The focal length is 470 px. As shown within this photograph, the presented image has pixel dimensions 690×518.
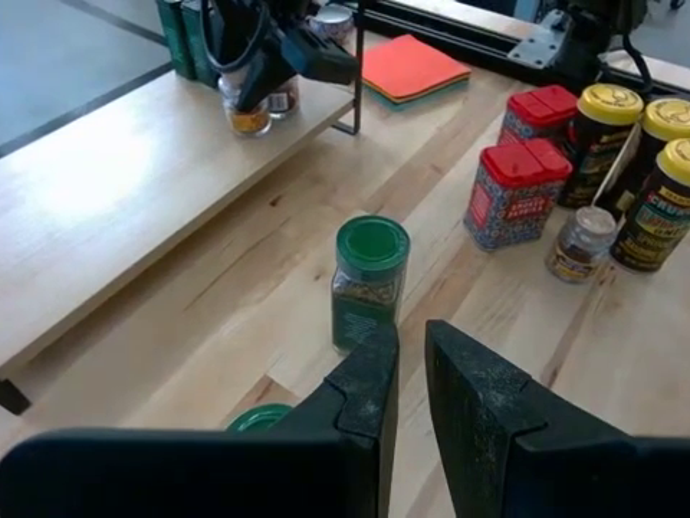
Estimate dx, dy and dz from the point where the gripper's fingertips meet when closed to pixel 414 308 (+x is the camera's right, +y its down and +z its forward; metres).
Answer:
(0.042, 0.020, 0.265)

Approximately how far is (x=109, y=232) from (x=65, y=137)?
5.71 inches

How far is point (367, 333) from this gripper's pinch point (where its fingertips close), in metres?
0.210

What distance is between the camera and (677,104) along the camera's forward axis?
0.375m

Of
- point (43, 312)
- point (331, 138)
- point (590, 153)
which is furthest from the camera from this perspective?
point (331, 138)

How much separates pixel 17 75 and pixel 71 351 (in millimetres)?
2580

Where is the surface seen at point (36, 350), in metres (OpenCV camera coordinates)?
(-0.201, 0.060, 0.308)

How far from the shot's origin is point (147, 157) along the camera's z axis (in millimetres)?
427

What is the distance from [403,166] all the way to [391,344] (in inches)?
16.57

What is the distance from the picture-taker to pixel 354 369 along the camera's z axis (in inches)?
3.12

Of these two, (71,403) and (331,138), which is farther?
(331,138)

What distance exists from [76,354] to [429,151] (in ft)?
1.253

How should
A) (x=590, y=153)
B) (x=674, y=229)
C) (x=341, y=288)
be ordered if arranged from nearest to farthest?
(x=341, y=288), (x=674, y=229), (x=590, y=153)

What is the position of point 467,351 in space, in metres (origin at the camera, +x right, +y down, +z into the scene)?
(0.023, 0.017, 0.086)

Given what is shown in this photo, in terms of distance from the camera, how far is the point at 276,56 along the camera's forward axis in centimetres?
39.4

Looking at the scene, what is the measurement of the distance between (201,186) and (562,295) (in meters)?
0.318

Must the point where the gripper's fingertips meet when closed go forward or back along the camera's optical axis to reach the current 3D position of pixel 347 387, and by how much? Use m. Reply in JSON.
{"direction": "back", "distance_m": 0.037}

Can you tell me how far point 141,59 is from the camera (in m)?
2.418

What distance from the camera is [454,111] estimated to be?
0.563 meters

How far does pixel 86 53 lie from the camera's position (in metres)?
2.457

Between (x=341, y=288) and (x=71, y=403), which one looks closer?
(x=341, y=288)

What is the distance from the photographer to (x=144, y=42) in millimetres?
2541

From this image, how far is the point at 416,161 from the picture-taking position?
498mm

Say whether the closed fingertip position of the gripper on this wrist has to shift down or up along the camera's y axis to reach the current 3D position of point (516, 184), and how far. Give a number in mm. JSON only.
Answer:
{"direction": "up", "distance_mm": 77}

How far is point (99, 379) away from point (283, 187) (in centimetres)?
23.5

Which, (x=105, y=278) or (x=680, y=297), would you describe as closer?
(x=105, y=278)

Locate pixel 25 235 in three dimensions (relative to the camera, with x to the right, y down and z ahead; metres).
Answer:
(-0.245, -0.018, 0.364)
